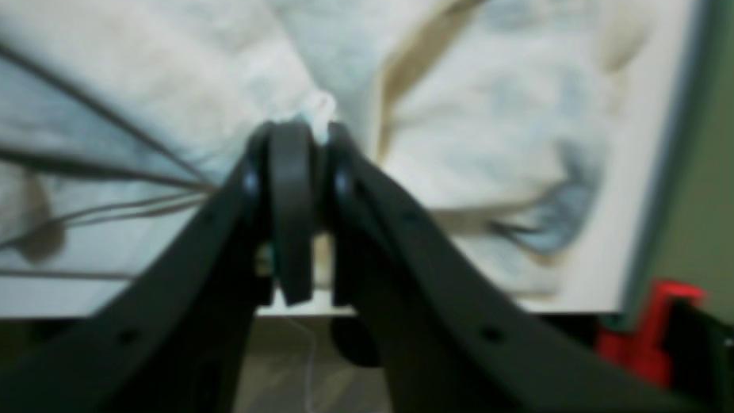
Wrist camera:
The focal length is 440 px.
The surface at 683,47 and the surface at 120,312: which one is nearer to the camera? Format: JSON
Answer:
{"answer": "surface at 120,312"}
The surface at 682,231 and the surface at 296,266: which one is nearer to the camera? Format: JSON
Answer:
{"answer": "surface at 296,266"}
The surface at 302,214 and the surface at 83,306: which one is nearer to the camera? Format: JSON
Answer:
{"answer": "surface at 302,214"}
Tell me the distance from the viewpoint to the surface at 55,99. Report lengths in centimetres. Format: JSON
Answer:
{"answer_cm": 10.5}
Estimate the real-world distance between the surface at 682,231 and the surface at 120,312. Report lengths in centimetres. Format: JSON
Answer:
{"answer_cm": 26.1}
